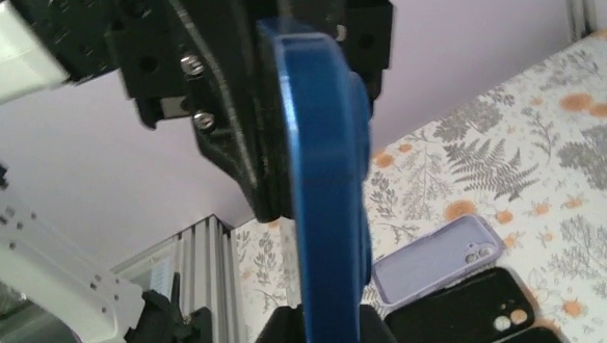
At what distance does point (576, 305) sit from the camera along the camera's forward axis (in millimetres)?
423

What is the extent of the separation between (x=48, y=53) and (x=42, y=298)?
0.275m

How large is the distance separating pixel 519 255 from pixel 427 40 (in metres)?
0.384

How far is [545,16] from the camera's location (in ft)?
2.391

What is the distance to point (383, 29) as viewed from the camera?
177 mm

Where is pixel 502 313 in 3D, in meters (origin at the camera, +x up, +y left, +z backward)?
(-0.147, -0.206, -0.449)

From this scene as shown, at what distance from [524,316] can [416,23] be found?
46.3cm

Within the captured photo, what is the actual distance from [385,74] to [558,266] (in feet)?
1.338

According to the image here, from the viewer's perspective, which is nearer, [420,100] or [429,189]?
[429,189]

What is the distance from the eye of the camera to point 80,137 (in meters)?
0.712

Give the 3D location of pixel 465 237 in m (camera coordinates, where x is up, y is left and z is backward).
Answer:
(-0.082, -0.200, -0.541)

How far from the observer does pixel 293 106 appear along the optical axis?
0.057 meters

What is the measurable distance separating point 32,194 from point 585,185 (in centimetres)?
81.7

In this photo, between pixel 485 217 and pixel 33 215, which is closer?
pixel 33 215

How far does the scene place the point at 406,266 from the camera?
0.551 metres

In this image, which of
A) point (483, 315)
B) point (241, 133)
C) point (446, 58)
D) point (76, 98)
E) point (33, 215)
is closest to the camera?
point (241, 133)

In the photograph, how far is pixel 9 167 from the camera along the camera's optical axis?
0.717m

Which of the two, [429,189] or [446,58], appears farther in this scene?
[446,58]

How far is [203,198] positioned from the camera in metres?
0.816

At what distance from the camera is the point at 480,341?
0.439 meters

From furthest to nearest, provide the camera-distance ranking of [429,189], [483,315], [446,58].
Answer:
[446,58]
[429,189]
[483,315]

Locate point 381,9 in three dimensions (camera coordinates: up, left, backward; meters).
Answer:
(0.063, -0.031, -0.172)

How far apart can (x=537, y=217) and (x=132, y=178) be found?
62.1cm
